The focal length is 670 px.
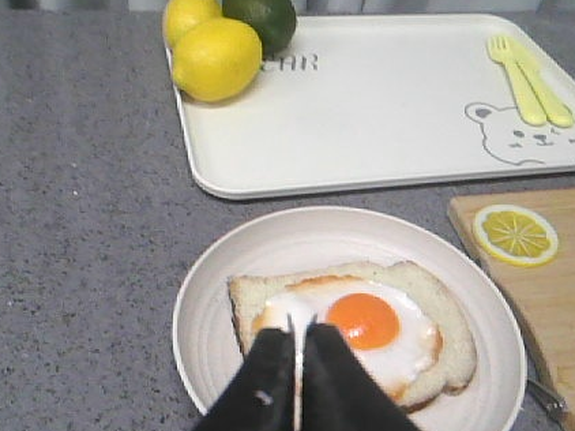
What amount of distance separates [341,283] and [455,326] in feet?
0.235

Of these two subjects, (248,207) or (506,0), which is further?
(506,0)

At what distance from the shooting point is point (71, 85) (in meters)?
0.571

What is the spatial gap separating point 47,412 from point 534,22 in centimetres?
66.1

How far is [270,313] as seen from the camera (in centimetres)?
37.7

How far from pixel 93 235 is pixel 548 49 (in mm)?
525

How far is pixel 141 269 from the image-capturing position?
427mm

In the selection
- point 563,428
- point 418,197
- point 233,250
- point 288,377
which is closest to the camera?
point 288,377

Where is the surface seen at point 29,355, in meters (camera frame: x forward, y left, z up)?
(0.373, 0.142, -0.077)

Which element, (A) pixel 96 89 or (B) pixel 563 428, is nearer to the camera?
(B) pixel 563 428

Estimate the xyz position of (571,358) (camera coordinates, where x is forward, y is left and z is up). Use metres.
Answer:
(0.392, -0.167, -0.083)

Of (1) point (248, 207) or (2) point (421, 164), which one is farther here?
(2) point (421, 164)

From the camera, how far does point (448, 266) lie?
0.427m

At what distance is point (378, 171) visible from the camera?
53.0 cm

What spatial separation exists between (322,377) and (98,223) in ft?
1.243

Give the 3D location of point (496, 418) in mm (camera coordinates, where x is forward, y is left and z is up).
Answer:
(356, -111, -108)

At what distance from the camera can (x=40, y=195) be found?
1.533ft

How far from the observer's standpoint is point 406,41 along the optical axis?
0.698 meters

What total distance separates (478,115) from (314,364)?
1.780ft

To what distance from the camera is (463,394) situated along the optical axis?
377 millimetres

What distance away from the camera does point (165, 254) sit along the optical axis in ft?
1.439

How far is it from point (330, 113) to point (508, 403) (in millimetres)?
304

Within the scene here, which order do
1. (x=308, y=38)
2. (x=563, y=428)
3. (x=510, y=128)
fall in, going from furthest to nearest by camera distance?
(x=308, y=38) > (x=510, y=128) > (x=563, y=428)
